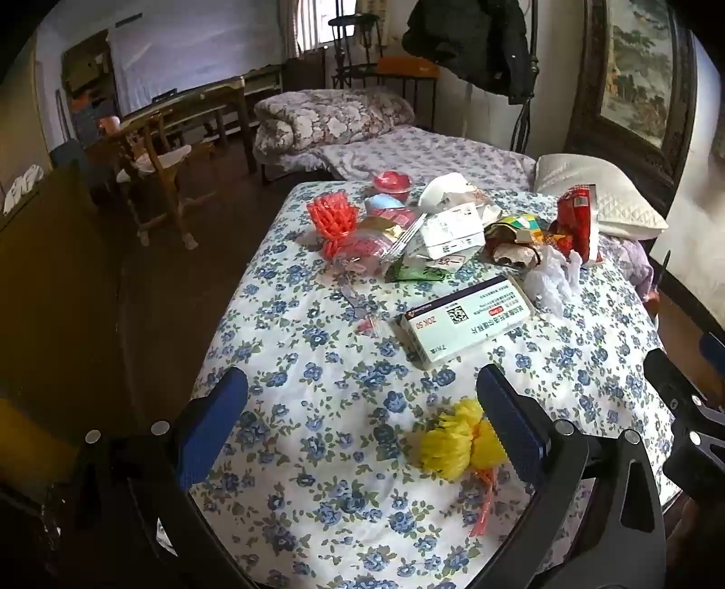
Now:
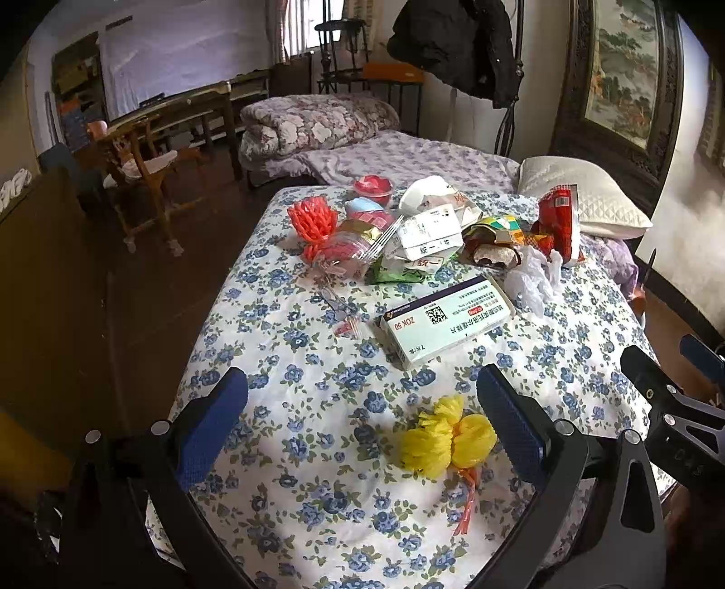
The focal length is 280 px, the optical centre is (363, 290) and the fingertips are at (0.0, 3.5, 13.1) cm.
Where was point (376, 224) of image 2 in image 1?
[398, 222]
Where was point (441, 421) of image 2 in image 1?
[461, 422]
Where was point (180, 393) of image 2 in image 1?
[196, 390]
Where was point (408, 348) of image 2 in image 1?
[429, 348]
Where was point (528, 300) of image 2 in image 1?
[548, 301]
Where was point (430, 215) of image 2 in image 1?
[453, 214]
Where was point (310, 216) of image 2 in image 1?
[330, 212]
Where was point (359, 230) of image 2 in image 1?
[380, 227]
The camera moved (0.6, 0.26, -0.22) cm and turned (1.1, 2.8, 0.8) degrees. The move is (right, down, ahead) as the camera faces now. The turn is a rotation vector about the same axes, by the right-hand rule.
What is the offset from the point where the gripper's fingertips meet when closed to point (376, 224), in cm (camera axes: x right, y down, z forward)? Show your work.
Same point in image 1: (398, 222)
Lens distortion: small
Corrected for the turn = (398, 222) rotated by (-1.1, -2.8, -0.8) degrees = (383, 228)
Shift in x = 383 - 376 = 7 px, too small to triangulate
Depth ≈ 21.3 cm
Right of the camera = (x - centre x) * depth / focal length = (376 - 363) * 21.3 / 280 = 1.0 cm
Down from the camera = (y - centre y) * depth / focal length = (224 - 290) * 21.3 / 280 = -5.0 cm
From the fingertips = (right, down, depth) - fingertips = (1.0, -5.0, 21.3) - (0.0, 3.5, 13.1) = (1.0, -8.5, 8.2) cm
Between the fingers? no
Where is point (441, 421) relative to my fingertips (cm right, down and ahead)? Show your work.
Same point in image 1: (461, 422)
Lens distortion: too large to triangulate
Depth ≈ 14.3 cm
Right of the camera ≈ 4.5 cm
Down from the camera ≈ 7.5 cm
From the fingertips = (right, down, depth) - fingertips = (4.5, 7.5, 14.3) - (0.0, 3.5, 13.1) = (4.5, 4.0, 1.2) cm
Between the fingers? no
